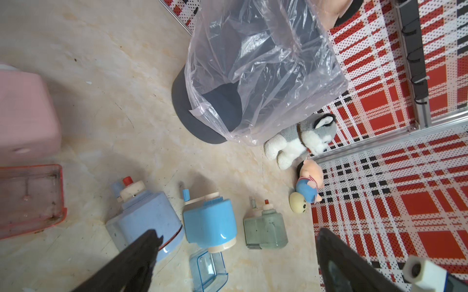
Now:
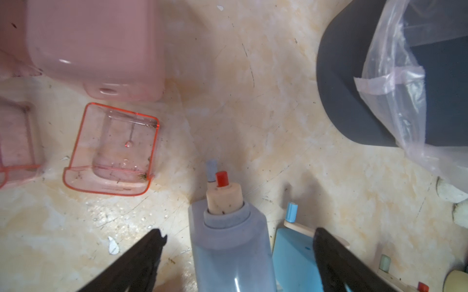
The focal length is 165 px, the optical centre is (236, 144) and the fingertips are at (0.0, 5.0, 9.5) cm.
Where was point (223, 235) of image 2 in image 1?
[137, 205]
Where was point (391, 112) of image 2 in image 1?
[210, 122]
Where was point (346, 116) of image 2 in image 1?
[199, 130]
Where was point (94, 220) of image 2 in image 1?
out of view
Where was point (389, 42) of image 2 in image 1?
[193, 93]
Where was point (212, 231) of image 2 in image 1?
[129, 208]
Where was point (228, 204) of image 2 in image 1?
[136, 190]
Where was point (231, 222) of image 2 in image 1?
[141, 197]
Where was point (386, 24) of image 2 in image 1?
[188, 87]
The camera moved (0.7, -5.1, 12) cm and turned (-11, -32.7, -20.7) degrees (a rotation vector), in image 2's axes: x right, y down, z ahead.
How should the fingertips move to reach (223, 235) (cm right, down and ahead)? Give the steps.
In image 1: (137, 205)
Lens distortion: small
Corrected for the turn = (137, 205) rotated by (11, 32.7, 20.7) degrees = (234, 148)
Disparity in y = 148 − 235 = -87 px
Pixels from centre = 148 − 144 = 4 px
Depth = (focal length × move down − pixels from centre × move ahead) / disparity = (165 × (-5.1) − 4 × 12) / (-87) = (-841.5 − 48) / (-87) = -889.5 / (-87) = 10.2 cm
Right of the camera ≈ -0.8 cm
Down from the camera ≈ 5.3 cm
From the fingertips = (right, down, depth) − fingertips = (-0.8, 5.3, 10.2) − (0.0, 5.0, 9.5) = (-0.8, 0.3, 0.7) cm
If I closed now, would that point be between the fingertips? yes
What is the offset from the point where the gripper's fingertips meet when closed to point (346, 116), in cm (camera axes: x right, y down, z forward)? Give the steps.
In image 1: (199, 130)
Lens distortion: small
Corrected for the turn = (199, 130) rotated by (11, 32.7, 20.7) degrees = (310, 100)
Disparity in x = 310 − 346 = -36 px
Pixels from centre = 310 − 236 = 74 px
Depth = (focal length × move right − pixels from centre × move ahead) / disparity = (165 × 0.7 − 74 × 12) / (-36) = (115.5 − 888) / (-36) = -772.5 / (-36) = 21.5 cm
Right of the camera ≈ 14.3 cm
Down from the camera ≈ -3.4 cm
From the fingertips = (right, down, depth) − fingertips = (14.3, -3.4, 21.5) − (0.0, 5.0, 9.5) = (14.3, -8.4, 12.0) cm
If I closed now, would that point be between the fingertips? no
